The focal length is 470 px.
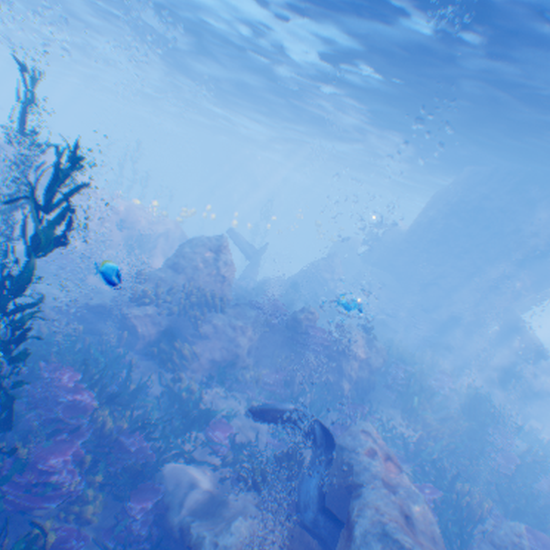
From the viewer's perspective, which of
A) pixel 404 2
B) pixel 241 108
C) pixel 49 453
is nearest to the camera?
pixel 49 453

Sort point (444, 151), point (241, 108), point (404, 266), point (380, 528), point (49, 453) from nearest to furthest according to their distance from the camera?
point (380, 528), point (49, 453), point (444, 151), point (404, 266), point (241, 108)

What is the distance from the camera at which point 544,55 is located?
12.8 metres

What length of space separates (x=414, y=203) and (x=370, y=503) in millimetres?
49561

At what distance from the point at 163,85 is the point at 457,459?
3393 centimetres

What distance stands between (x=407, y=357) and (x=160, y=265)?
462 inches

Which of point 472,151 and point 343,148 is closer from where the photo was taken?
point 472,151

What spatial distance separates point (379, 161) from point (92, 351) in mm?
28675

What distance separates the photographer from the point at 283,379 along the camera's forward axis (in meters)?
15.2

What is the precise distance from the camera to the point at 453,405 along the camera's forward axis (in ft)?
57.6

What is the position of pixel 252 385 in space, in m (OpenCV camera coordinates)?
(-0.66, 3.47, 14.83)

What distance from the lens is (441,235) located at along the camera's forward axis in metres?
28.5

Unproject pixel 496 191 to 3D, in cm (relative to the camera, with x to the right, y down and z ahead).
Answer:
(1239, -463, 2564)

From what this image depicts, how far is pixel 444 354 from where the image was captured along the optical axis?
25880 mm

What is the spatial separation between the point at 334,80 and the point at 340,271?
11812 mm

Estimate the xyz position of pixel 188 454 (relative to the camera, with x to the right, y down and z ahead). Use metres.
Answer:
(-2.07, 4.41, 11.65)

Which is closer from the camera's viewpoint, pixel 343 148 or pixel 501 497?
pixel 501 497

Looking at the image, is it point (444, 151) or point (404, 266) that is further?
point (404, 266)

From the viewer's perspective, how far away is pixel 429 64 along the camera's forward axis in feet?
53.1

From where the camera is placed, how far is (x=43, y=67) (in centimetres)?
5170

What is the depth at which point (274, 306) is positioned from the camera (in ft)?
51.3

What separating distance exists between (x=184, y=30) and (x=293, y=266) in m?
42.7

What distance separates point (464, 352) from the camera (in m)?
25.7
